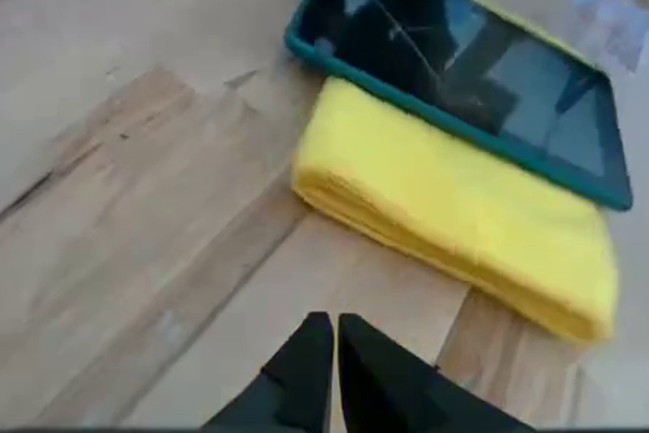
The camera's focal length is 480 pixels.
Longest visible extent of the bright yellow microfiber cloth @ (431, 195)? Use metres. Tell me briefly. 0.148 meters, roughly.
Need to know the nearer one: the tablet @ (445, 56) or the bright yellow microfiber cloth @ (431, 195). Answer in a sentence. The bright yellow microfiber cloth is in front.
